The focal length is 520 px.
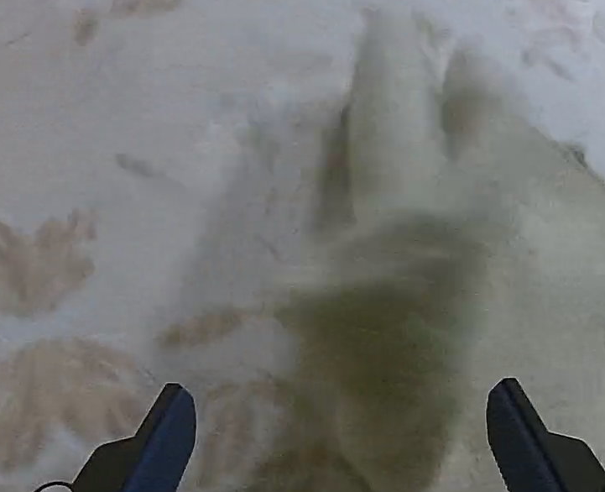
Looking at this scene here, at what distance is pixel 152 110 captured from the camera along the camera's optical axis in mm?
257

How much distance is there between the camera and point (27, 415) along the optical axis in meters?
0.176

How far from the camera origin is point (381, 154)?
28.9 centimetres

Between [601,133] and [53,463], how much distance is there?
1.459ft

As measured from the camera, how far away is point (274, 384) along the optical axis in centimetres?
21.2

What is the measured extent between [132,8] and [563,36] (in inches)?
15.80

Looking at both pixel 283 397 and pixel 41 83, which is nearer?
pixel 283 397

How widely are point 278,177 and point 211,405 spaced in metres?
0.119

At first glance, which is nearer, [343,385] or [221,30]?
[343,385]

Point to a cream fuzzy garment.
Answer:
(551,285)

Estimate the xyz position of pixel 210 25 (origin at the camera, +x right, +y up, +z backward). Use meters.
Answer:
(-0.059, 0.137, -0.299)

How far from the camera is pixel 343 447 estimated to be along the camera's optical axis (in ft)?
0.675

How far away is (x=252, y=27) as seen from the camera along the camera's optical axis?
310mm

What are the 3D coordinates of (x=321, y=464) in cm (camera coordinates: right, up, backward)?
(0.7, -9.0, -20.1)

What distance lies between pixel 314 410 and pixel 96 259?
0.374ft

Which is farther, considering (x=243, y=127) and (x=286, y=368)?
(x=243, y=127)

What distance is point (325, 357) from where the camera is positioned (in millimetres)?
223

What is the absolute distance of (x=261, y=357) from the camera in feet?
0.710
